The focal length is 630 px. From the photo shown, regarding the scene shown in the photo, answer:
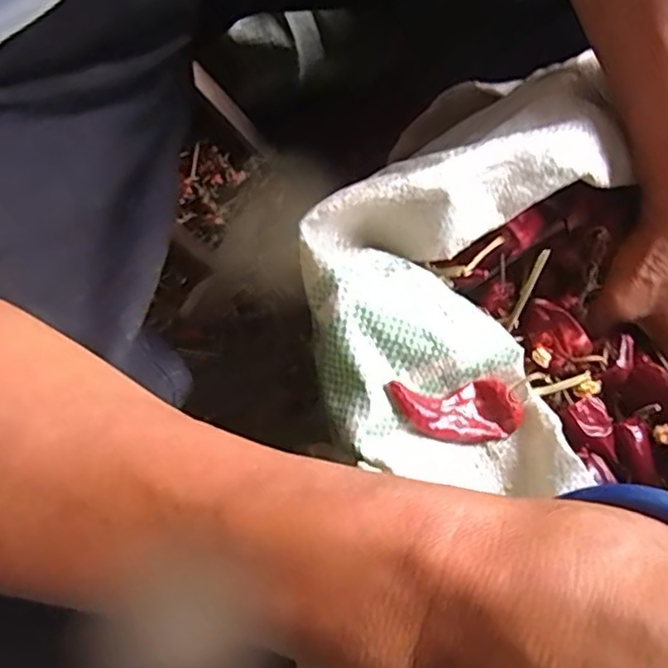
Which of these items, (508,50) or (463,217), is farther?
(508,50)

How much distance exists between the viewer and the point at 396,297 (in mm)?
330

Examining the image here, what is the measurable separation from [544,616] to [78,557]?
12.7 centimetres

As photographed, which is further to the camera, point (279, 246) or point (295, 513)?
point (279, 246)

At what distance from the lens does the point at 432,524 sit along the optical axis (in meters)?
0.162

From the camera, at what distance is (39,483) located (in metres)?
0.179

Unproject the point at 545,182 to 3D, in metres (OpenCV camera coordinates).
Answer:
(0.116, -0.079, 0.337)

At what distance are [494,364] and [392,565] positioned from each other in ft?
0.651

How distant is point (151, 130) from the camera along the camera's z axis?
1.325 feet

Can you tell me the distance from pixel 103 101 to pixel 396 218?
0.177 metres

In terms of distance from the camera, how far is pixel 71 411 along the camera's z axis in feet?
0.629

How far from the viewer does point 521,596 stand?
14.7 centimetres

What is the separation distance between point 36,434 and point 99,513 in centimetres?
2.9

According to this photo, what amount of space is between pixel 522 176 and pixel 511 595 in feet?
0.805

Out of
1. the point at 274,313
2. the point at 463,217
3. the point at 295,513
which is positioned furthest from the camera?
the point at 274,313

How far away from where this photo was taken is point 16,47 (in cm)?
35.4

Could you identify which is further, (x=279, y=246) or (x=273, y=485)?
(x=279, y=246)

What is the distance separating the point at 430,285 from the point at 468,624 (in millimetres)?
216

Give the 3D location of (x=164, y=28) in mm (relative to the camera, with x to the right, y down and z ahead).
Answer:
(-89, -165, 393)

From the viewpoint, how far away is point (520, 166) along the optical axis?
1.089 feet

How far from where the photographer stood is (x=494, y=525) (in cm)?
16.2

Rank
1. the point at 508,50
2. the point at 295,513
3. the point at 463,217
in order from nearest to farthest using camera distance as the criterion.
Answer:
the point at 295,513
the point at 463,217
the point at 508,50

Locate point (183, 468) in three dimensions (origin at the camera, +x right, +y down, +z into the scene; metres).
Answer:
(-0.041, 0.039, 0.179)
